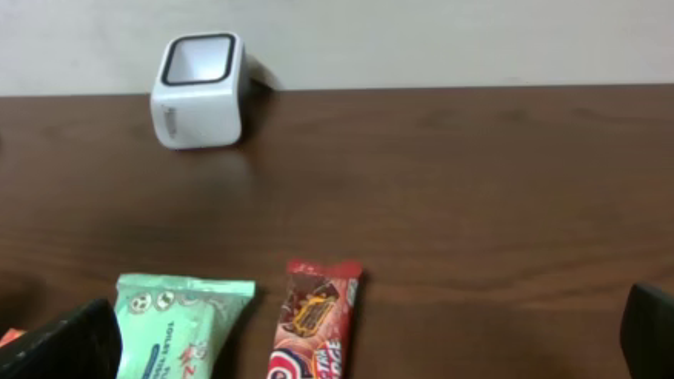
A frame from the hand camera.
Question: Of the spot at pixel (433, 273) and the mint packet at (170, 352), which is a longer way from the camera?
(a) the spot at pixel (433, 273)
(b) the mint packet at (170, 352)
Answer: a

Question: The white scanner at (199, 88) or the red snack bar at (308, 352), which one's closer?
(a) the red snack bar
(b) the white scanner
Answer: a

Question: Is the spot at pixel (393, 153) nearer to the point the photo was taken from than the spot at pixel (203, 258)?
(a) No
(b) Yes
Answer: a

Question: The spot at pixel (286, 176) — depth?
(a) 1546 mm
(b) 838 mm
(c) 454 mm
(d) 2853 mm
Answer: c

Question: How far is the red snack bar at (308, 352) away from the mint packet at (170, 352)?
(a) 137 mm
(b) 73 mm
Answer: b

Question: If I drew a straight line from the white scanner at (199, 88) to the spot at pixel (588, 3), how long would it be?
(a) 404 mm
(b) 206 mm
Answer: a

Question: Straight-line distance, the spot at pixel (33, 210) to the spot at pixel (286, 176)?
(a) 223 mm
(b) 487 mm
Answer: a

